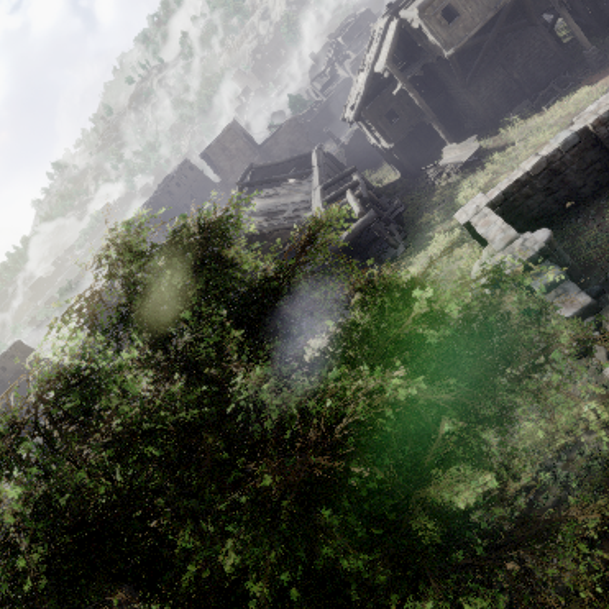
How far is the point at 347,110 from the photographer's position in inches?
1563

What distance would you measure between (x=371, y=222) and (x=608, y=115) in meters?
10.7

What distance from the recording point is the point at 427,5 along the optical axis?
2966cm

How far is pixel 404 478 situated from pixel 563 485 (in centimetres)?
862

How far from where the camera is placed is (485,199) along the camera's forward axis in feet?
68.2

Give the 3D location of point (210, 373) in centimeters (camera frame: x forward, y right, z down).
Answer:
(553, -104, 74)

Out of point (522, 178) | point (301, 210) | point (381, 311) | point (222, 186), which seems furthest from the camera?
point (222, 186)

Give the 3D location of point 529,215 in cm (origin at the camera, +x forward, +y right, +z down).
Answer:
(2089, 802, -327)

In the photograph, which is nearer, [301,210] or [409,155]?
[301,210]

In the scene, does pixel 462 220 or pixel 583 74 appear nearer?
pixel 462 220

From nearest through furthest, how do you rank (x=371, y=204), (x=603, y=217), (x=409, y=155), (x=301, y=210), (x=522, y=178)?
1. (x=603, y=217)
2. (x=522, y=178)
3. (x=371, y=204)
4. (x=301, y=210)
5. (x=409, y=155)

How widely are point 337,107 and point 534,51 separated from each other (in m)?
51.4

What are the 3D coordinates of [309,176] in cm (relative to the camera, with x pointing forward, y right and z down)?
(3753, 1, -902)

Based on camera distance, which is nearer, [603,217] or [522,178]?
[603,217]

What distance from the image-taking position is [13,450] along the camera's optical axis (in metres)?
3.48

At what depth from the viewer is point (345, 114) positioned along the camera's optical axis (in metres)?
39.9

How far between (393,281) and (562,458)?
709 cm

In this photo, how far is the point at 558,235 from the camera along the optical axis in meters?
19.8

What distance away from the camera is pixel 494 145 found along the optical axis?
32.0 metres

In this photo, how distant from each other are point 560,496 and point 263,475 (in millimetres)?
10162

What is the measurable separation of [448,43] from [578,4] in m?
8.25

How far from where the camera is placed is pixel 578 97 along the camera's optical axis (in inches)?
1120

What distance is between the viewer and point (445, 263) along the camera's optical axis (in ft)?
77.7
